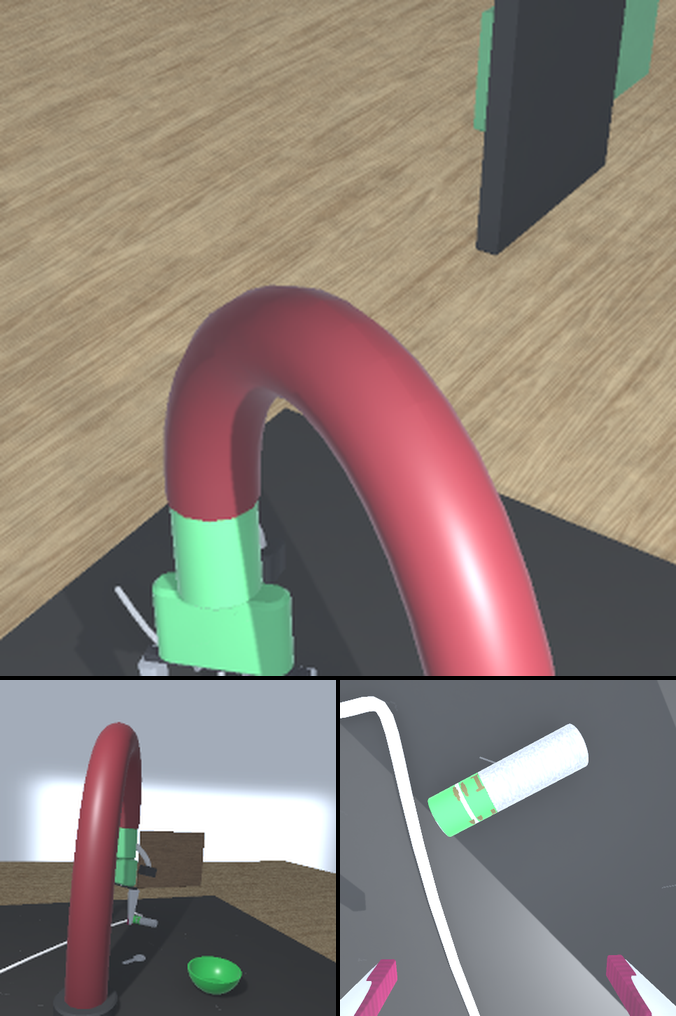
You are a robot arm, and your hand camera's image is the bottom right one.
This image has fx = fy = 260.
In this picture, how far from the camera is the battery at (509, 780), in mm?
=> ~101 mm
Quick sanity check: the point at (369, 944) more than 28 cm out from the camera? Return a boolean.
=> false
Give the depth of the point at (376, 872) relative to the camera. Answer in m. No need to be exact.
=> ~0.12 m
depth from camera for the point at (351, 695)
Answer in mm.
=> ~103 mm
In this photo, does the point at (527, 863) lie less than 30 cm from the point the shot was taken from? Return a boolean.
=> true
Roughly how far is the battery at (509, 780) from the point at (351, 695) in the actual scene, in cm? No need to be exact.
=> ~7 cm
